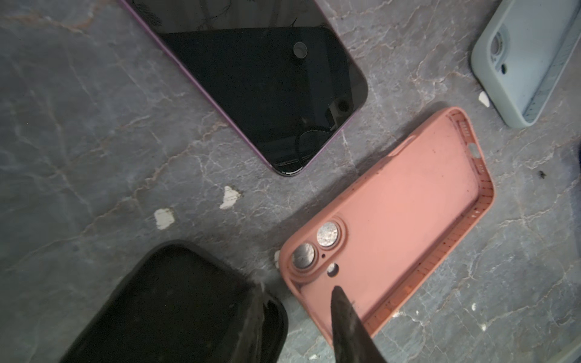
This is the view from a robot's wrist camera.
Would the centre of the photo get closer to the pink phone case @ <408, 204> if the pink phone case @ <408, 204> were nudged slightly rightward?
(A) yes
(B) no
(B)
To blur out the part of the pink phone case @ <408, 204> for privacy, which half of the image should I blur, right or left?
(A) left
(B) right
(B)
